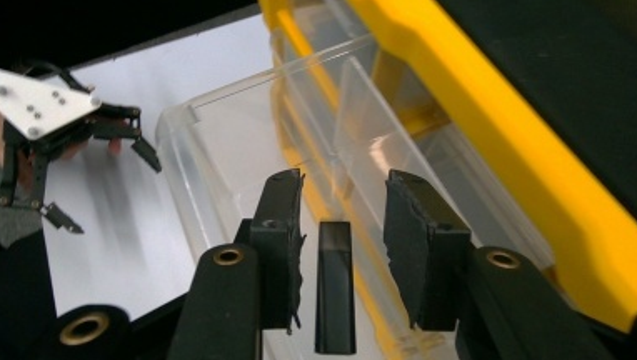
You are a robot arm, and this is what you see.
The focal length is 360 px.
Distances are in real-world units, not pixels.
From the point at 551,210 to the point at 97,284 it is forty-two centimetres.
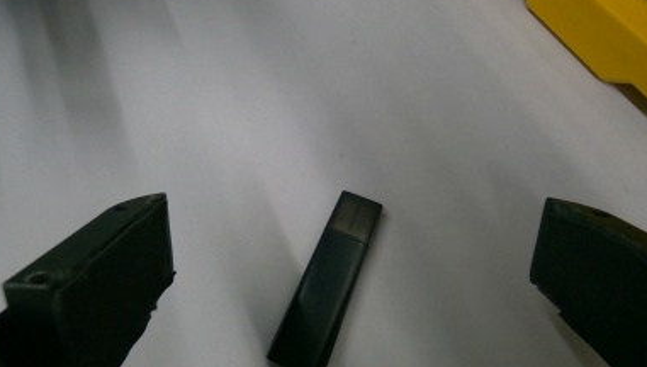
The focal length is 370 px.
From the point at 478,269 to the point at 474,163 it is four centimetres.
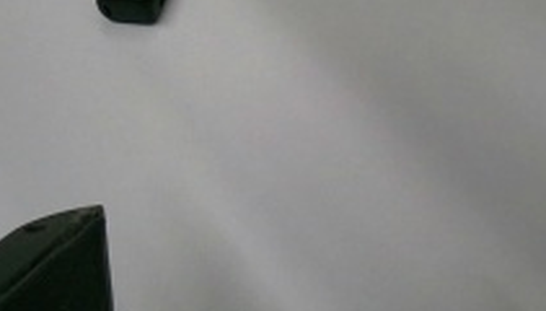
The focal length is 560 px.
From the point at 254,1 to the point at 109,123 it is six centimetres.
